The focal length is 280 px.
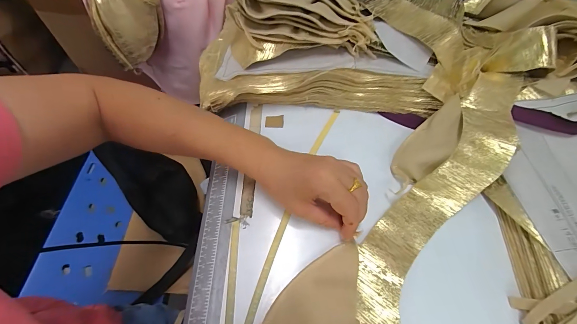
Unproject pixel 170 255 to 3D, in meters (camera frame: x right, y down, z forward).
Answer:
(-0.249, 0.197, 0.578)

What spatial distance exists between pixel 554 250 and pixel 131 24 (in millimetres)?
729

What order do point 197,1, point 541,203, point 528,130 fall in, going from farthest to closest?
point 197,1
point 528,130
point 541,203

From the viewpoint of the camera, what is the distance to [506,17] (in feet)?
1.455

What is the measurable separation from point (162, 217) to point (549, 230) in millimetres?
593

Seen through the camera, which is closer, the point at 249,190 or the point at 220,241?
the point at 220,241

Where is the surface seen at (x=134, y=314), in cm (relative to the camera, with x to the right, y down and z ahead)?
(-23.3, 23.1, 41.6)

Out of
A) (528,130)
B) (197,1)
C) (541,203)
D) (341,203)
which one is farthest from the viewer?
(197,1)

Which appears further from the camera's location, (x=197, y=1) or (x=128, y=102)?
(x=197, y=1)

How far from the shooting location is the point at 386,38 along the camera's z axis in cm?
38.3

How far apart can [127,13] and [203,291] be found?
0.542m

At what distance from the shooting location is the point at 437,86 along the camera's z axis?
1.203 ft

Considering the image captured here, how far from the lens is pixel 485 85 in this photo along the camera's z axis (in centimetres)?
35.3

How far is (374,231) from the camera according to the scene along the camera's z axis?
0.305 metres

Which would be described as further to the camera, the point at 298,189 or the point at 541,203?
the point at 541,203

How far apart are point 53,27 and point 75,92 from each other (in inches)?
21.78

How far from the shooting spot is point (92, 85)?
0.273 metres

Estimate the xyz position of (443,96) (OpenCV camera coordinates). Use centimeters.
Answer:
(20.5, -8.7, 36.3)

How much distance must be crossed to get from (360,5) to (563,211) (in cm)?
34.4

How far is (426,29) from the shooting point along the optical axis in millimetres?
374

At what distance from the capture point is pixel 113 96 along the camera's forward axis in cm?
27.4

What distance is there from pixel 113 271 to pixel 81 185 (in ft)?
0.754

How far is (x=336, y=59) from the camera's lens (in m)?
0.380
